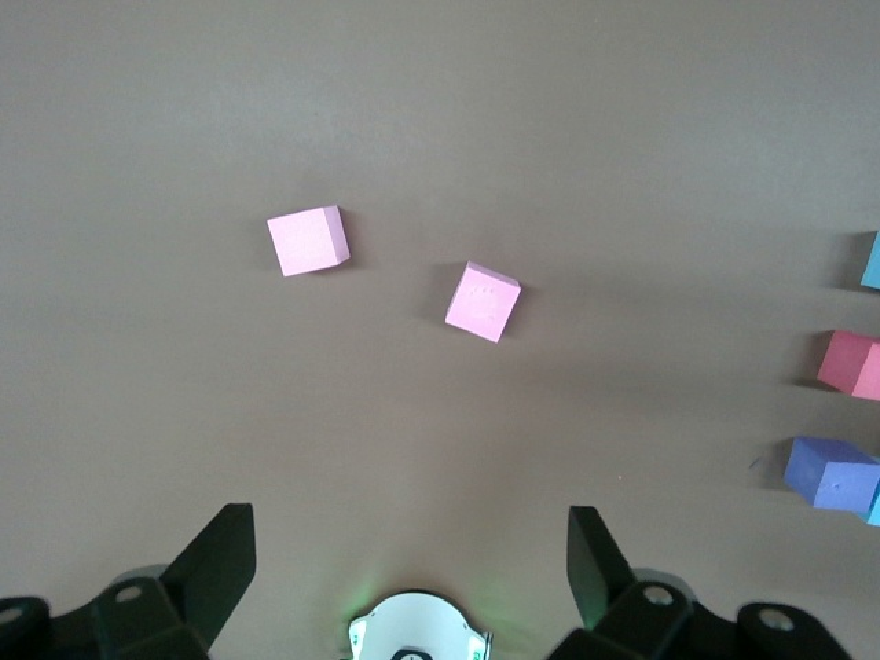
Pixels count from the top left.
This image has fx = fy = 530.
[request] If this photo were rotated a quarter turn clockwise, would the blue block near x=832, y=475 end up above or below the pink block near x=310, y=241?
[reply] below
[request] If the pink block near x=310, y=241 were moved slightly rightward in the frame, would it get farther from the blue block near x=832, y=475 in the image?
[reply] no
